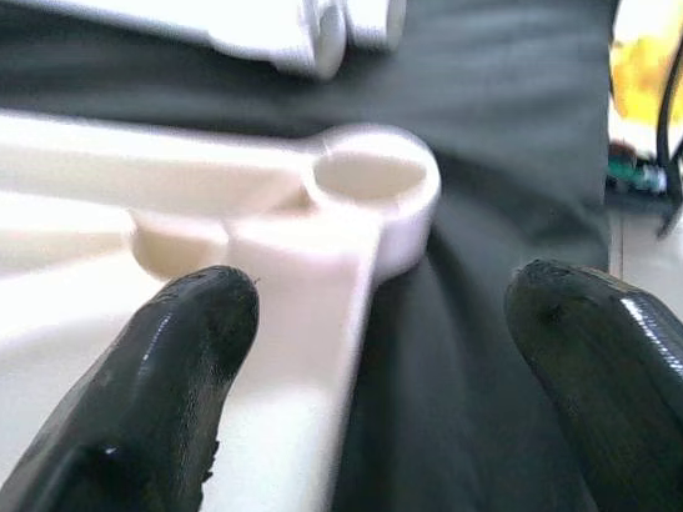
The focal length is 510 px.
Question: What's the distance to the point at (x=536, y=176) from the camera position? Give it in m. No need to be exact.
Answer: about 0.29 m

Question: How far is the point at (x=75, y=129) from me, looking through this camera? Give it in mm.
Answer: about 261 mm

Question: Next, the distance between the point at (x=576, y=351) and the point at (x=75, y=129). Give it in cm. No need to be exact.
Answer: about 26 cm

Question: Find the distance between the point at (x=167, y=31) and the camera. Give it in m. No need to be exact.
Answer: about 0.35 m

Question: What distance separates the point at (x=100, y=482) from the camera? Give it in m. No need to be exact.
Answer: about 0.06 m

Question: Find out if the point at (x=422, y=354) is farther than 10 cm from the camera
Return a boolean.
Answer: true

